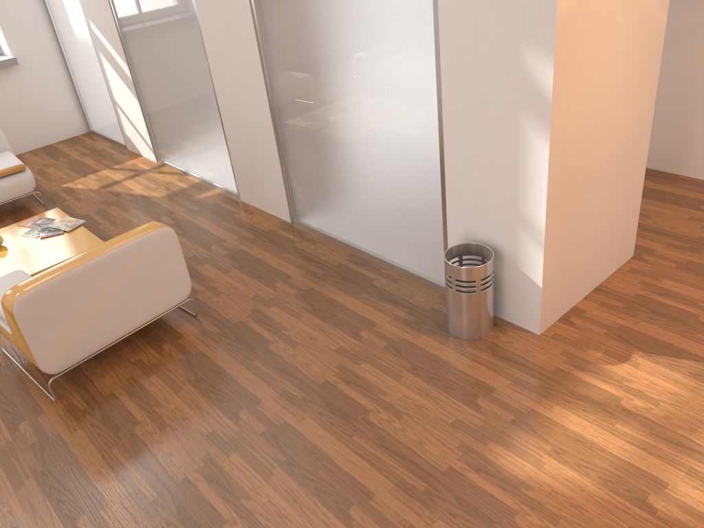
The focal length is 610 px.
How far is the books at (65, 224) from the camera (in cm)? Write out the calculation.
Opposite edges: (49, 226), (85, 221)
Real size ≈ 27.9 cm
Size in pixels = sqrt((85 - 49)^2 + (226 - 221)^2) = 36 px
Depth = focal length * real size / size in pixels = 610 * 27.9 / 36 = 472.8 cm
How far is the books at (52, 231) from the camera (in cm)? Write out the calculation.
Opposite edges: (40, 236), (63, 231)
Real size ≈ 18.7 cm
Size in pixels = sqrt((63 - 40)^2 + (236 - 231)^2) = 24 px
Depth = focal length * real size / size in pixels = 610 * 18.7 / 24 = 475.3 cm
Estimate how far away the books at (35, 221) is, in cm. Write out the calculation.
Opposite edges: (19, 223), (55, 219)
Real size ≈ 28.6 cm
Size in pixels = sqrt((55 - 19)^2 + (223 - 219)^2) = 36 px
Depth = focal length * real size / size in pixels = 610 * 28.6 / 36 = 484.6 cm
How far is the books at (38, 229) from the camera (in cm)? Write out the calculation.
Opposite edges: (22, 236), (51, 223)
Real size ≈ 23.9 cm
Size in pixels = sqrt((51 - 22)^2 + (236 - 223)^2) = 32 px
Depth = focal length * real size / size in pixels = 610 * 23.9 / 32 = 455.6 cm
